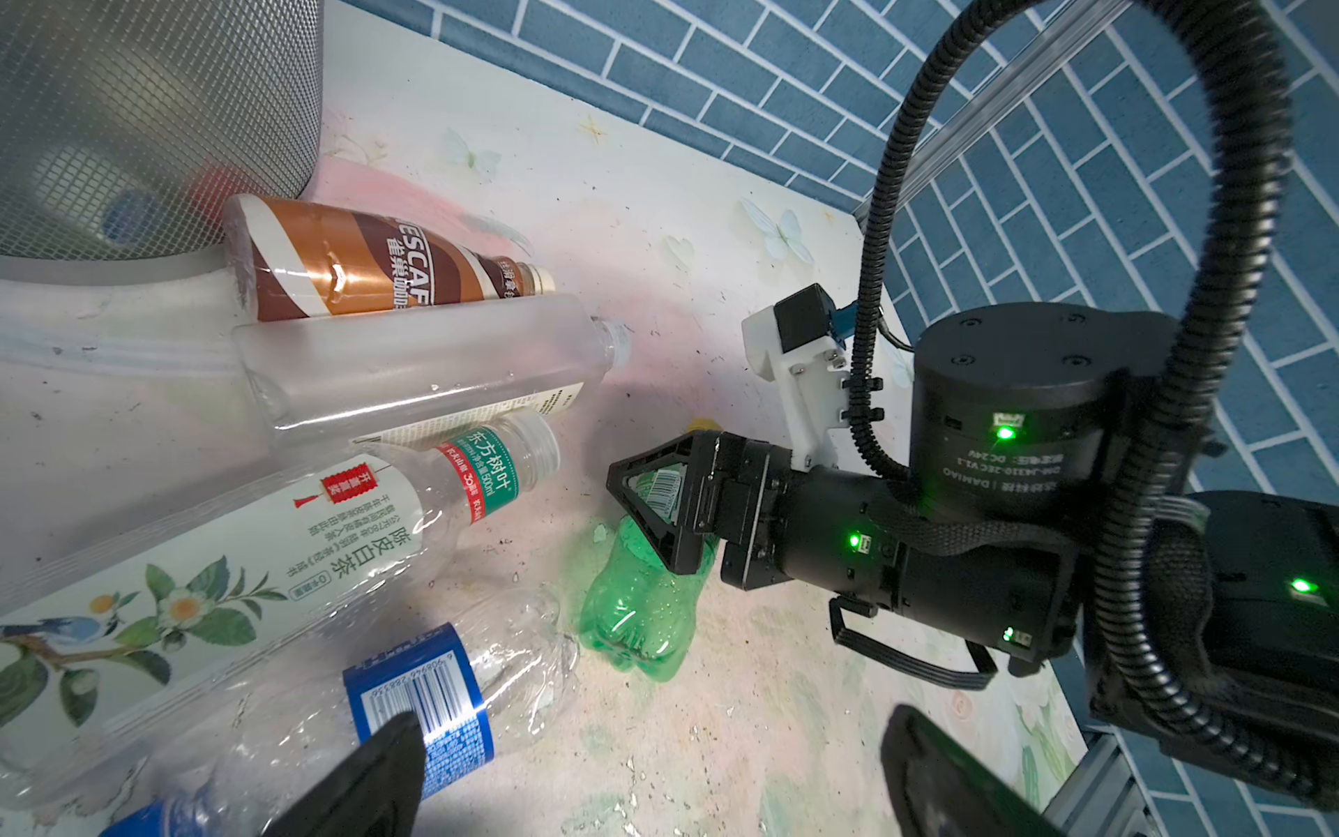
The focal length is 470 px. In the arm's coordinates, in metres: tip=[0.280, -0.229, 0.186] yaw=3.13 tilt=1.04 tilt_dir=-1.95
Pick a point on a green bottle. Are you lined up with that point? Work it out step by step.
Green bottle: at (639, 612)
Where the gripper would land if lowered straight down: (484, 724)
Error right in the picture: about 0.081 m
Error up in the picture: about 0.050 m
Picture right, in the arm's axes = (cos(yaw), sin(yaw)) = (cos(3.13), sin(3.13)) = (-1.000, 0.012)
Picture up, in the arm's axes = (-sin(yaw), cos(yaw)) = (-0.012, -1.000)
Move = error right * picture right + error up * picture up = 0.081 * (-1.000, 0.012) + 0.050 * (-0.012, -1.000) = (-0.082, -0.049) m
New position = tip + move = (0.280, -0.229) + (-0.082, -0.049) = (0.198, -0.278) m
Length of the move = sqrt((-0.082)^2 + (-0.049)^2) = 0.096 m
Lined up (within 0.02 m)? 0.096 >= 0.02, so no
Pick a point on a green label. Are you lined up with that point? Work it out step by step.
Green label: at (476, 451)
Where the gripper would land if lowered straight down: (484, 724)
Error right in the picture: about -0.020 m
Error up in the picture: about 0.110 m
Picture right, in the arm's axes = (cos(yaw), sin(yaw)) = (cos(3.13), sin(3.13)) = (-1.000, 0.012)
Picture up, in the arm's axes = (-sin(yaw), cos(yaw)) = (-0.012, -1.000)
Move = error right * picture right + error up * picture up = -0.020 * (-1.000, 0.012) + 0.110 * (-0.012, -1.000) = (0.019, -0.110) m
New position = tip + move = (0.280, -0.229) + (0.019, -0.110) = (0.299, -0.339) m
Length of the move = sqrt(0.019^2 + (-0.110)^2) = 0.112 m
Lined up (within 0.02 m)? 0.112 >= 0.02, so no
